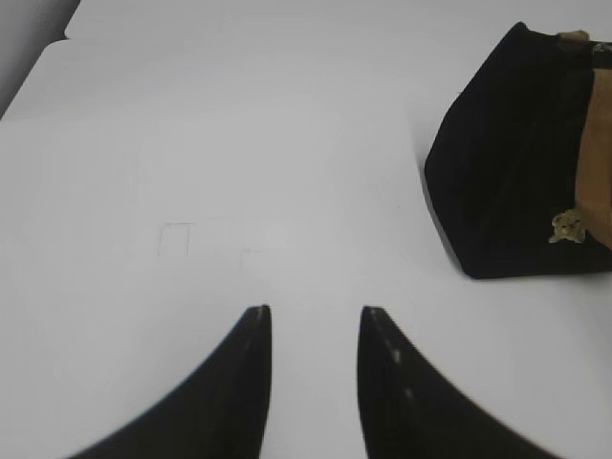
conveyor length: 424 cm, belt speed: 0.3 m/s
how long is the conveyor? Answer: The conveyor is 424 cm long.
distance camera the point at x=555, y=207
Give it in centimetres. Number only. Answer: 35.5
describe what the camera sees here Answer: A mostly bare white surface seen past two dark blurry gripper fingers, with a black and brown item that has a small gold-coloured emblem at the right edge.
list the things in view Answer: white surface, black and brown item, gripper fingers
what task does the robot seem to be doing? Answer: Unclear, nothing is being held
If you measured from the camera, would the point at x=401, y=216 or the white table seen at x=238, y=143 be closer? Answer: point at x=401, y=216
